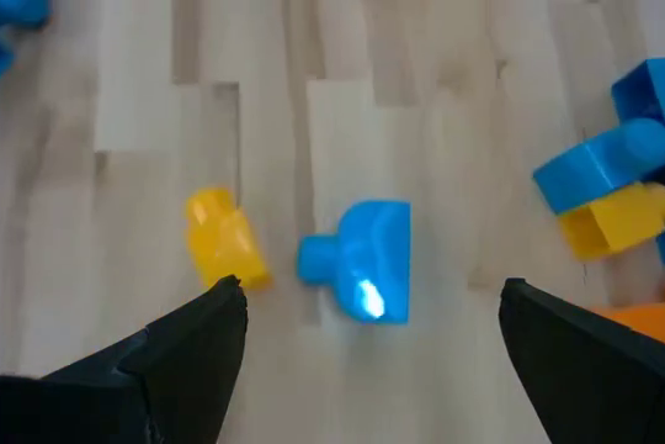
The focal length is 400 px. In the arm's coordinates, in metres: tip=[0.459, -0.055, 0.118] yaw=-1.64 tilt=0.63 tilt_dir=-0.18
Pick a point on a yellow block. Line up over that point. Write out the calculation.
Yellow block: at (624, 217)
Spot straight below the gripper: (345, 316)
Gap right in the picture ~ 0.158 m
Gap up in the picture ~ 0.053 m
Picture right, in the arm's axes = (cos(yaw), sin(yaw)) = (cos(-1.64), sin(-1.64)) = (-0.069, -0.998)
Picture up, in the arm's axes = (-sin(yaw), cos(yaw)) = (0.998, -0.069)
Move = gap right * picture right + gap up * picture up = 0.158 * (-0.069, -0.998) + 0.053 * (0.998, -0.069) = (0.042, -0.161) m
New position = tip + move = (0.459, -0.055) + (0.042, -0.161) = (0.501, -0.216) m
Distance to move = sqrt(0.042**2 + (-0.161)**2) = 0.166 m
Lined up before the move (within 0.02 m)? 0.166 >= 0.02, so no
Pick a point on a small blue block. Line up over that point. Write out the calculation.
Small blue block: at (356, 260)
Spot straight below the gripper: (345, 316)
Gap right in the picture ~ 0.005 m
Gap up in the picture ~ 0.027 m
Picture right, in the arm's axes = (cos(yaw), sin(yaw)) = (cos(-1.64), sin(-1.64)) = (-0.069, -0.998)
Picture up, in the arm's axes = (-sin(yaw), cos(yaw)) = (0.998, -0.069)
Move = gap right * picture right + gap up * picture up = 0.005 * (-0.069, -0.998) + 0.027 * (0.998, -0.069) = (0.027, -0.007) m
New position = tip + move = (0.459, -0.055) + (0.027, -0.007) = (0.486, -0.062) m
Distance to move = sqrt(0.027**2 + (-0.007)**2) = 0.028 m
Lined up before the move (within 0.02 m)? 0.028 >= 0.02, so no
